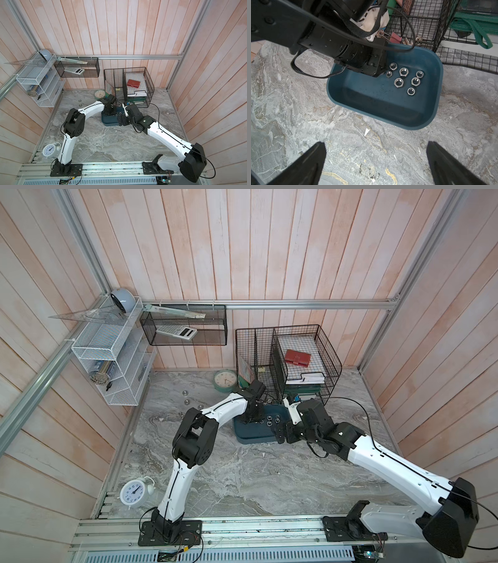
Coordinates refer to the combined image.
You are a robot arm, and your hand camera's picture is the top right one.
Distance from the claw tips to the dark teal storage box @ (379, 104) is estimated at 20 centimetres.
